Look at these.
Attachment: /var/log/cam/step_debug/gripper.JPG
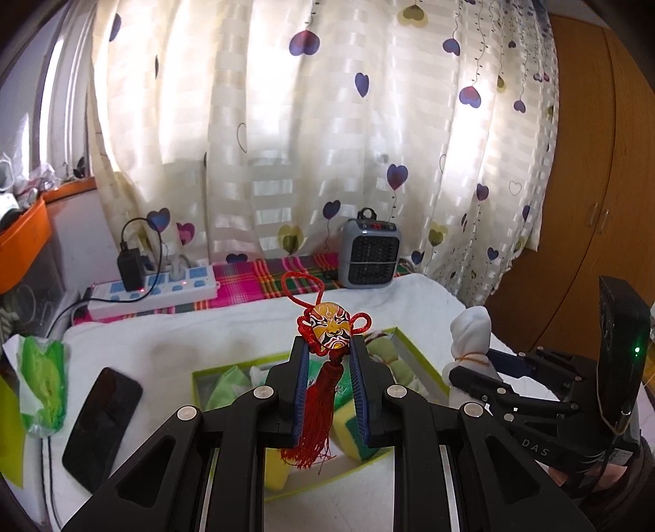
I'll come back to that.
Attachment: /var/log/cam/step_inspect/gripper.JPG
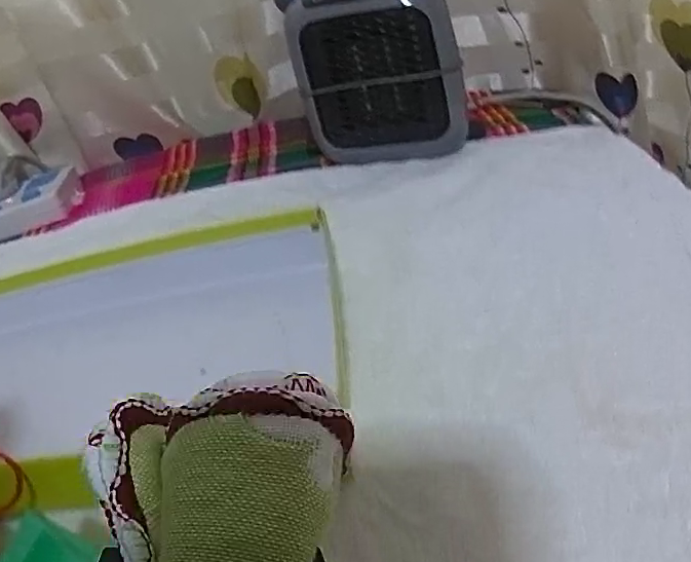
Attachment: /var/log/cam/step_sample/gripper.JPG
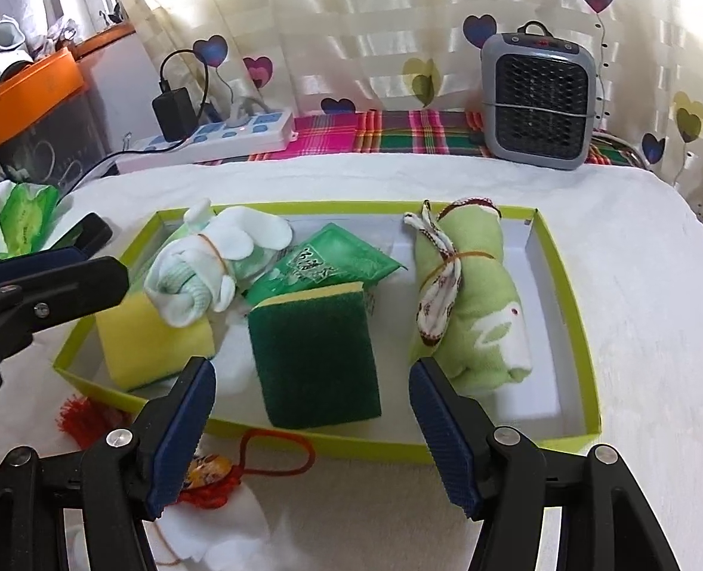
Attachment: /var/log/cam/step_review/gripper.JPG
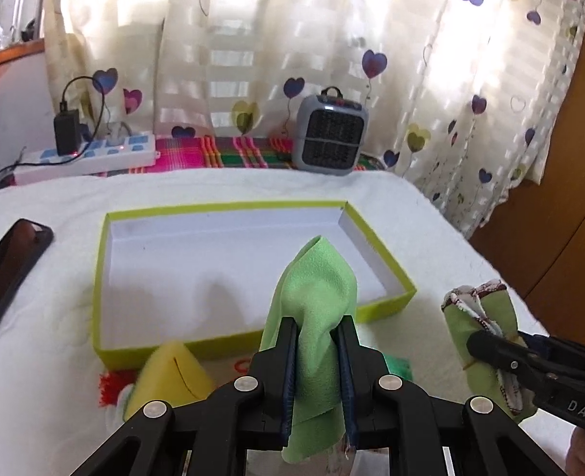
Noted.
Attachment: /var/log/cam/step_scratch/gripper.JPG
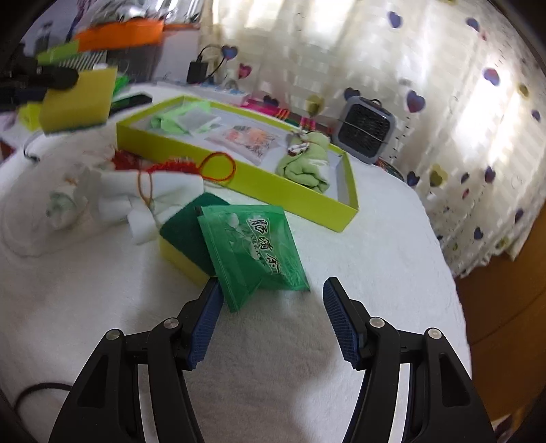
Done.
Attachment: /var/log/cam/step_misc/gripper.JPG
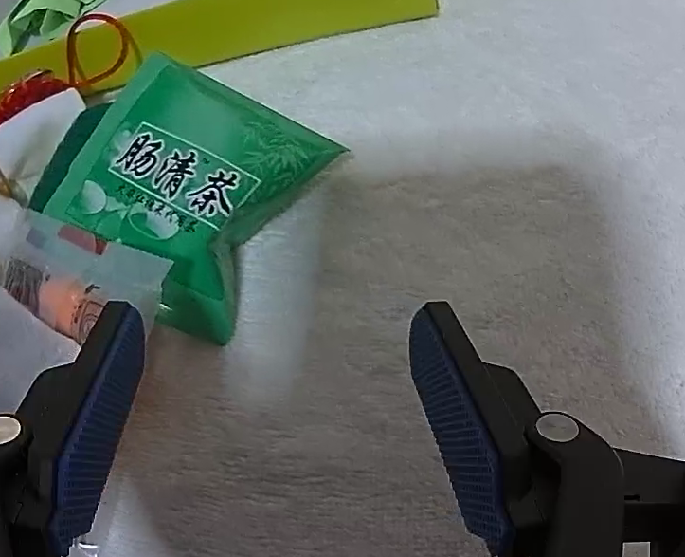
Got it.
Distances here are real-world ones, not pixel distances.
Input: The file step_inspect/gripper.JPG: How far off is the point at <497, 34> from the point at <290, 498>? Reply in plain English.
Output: approx 56.4 cm
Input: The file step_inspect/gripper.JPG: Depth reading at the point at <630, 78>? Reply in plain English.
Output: Looks like 51.5 cm.
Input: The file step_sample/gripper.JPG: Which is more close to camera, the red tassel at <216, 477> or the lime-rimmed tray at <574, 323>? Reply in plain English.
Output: I'd say the red tassel.
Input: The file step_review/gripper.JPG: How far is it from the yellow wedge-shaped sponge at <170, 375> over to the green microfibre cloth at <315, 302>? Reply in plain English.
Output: They're about 9.7 cm apart.
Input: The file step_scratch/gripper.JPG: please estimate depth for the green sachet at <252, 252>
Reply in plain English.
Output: Estimated at 12.5 cm.
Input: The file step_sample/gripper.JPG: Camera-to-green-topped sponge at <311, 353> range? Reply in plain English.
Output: 14.1 cm from the camera.
